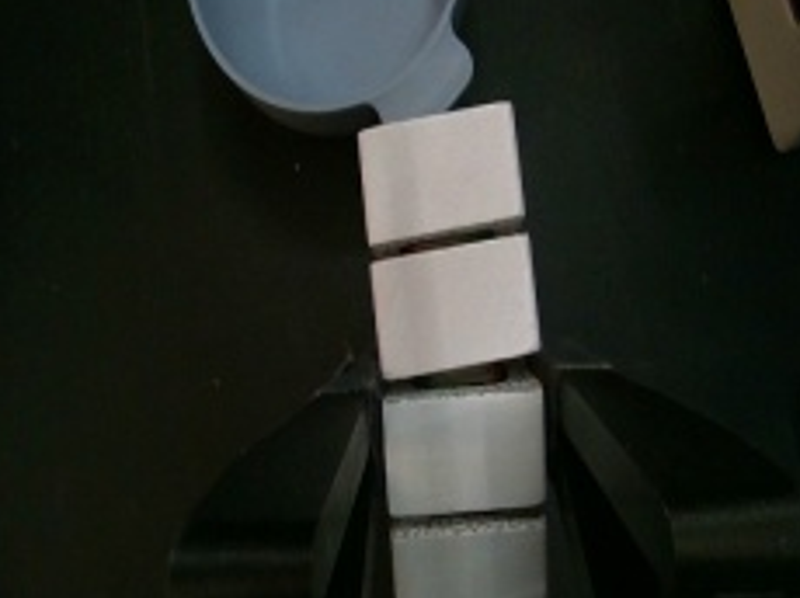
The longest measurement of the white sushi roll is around 3 centimetres.
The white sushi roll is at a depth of 11 centimetres.
